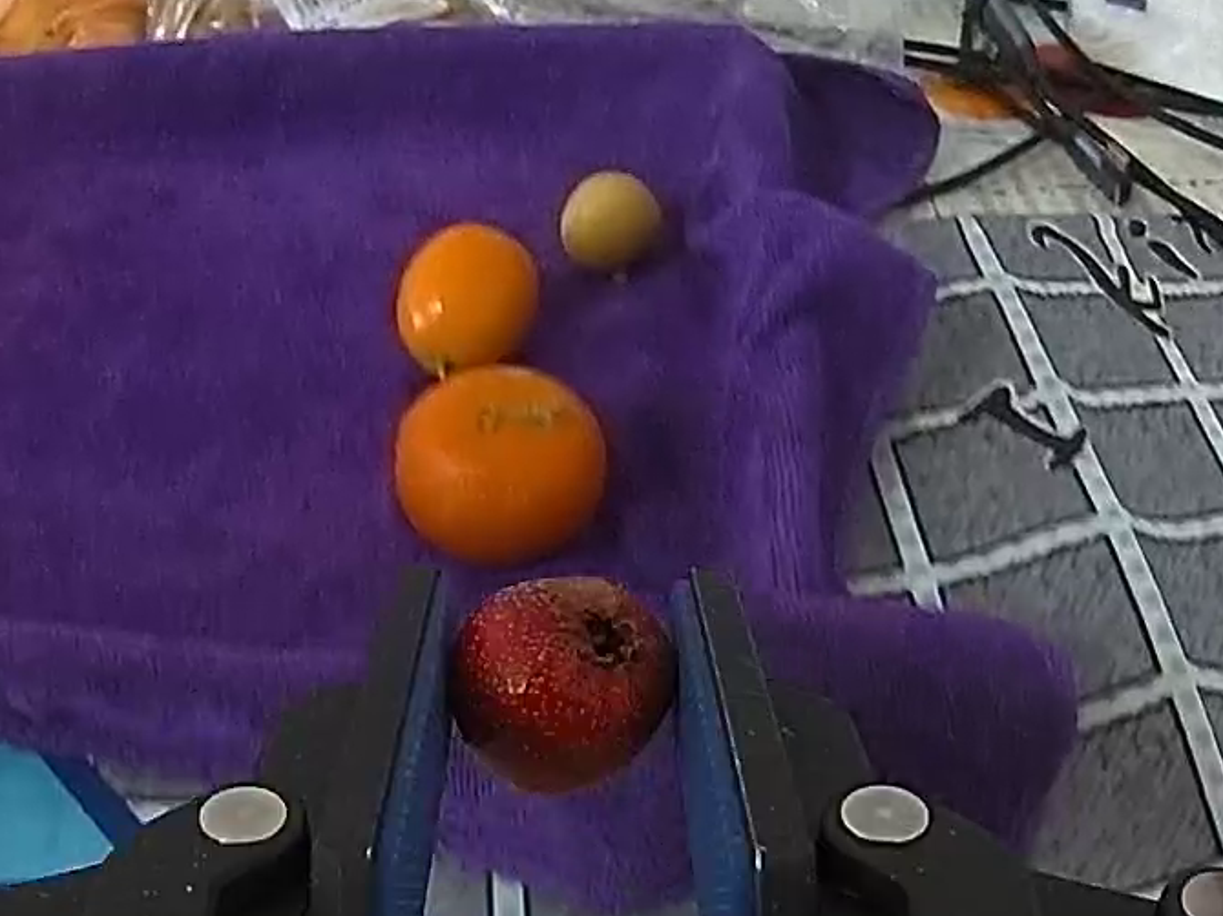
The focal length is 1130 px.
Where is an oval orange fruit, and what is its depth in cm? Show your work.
Pixel: (504, 460)
Opposite edges: (393, 466), (606, 466)
Apparent span = 606 - 393 = 213 px
Real span ≈ 4.1 cm
Distance = focal length · real span / apparent span = 1130 · 4.1 / 213 = 21.8 cm
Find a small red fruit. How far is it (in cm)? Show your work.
Pixel: (555, 666)
Opposite edges: (481, 755), (638, 599)
Apparent span = √((638 - 481)² + (755 - 599)²) = 221 px
Real span ≈ 2.2 cm
Distance = focal length · real span / apparent span = 1130 · 2.2 / 221 = 11.2 cm
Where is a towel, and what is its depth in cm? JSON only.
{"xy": [79, 493], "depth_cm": 24.5}
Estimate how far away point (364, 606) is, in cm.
21.9
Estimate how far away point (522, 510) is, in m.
0.21
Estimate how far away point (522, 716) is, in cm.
10.2
